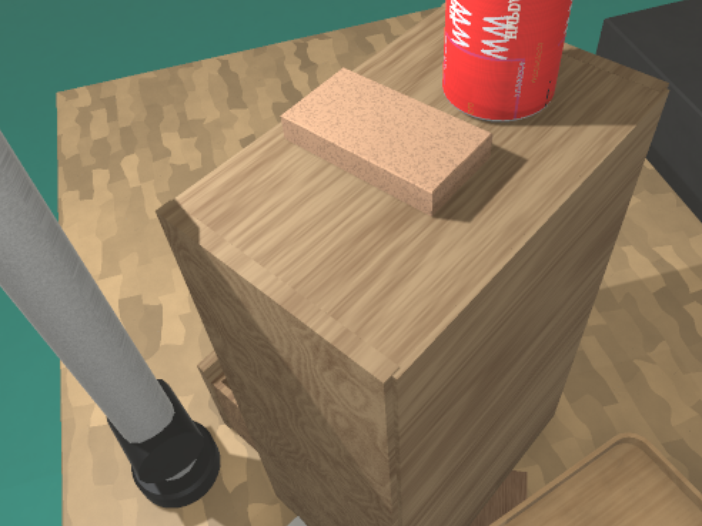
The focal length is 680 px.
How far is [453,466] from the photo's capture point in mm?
523

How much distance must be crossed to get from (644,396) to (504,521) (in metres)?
0.243

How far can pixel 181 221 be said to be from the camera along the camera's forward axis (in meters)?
0.401

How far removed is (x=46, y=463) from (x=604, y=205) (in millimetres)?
1738

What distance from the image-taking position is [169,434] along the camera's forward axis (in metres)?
0.683

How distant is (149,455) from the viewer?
67.5cm

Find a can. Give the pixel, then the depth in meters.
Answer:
(508, 10), 0.372 meters

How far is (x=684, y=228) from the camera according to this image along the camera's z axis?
3.217 feet

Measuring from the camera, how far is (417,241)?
0.379 m

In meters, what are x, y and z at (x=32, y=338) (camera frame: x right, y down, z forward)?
(-0.957, 0.227, 2.049)

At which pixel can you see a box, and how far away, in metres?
(388,140), 0.403 metres

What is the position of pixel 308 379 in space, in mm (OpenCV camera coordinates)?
(-25, 69, 406)

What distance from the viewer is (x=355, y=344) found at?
13.36 inches

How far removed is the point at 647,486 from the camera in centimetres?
75.2

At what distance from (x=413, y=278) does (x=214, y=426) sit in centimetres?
54.9
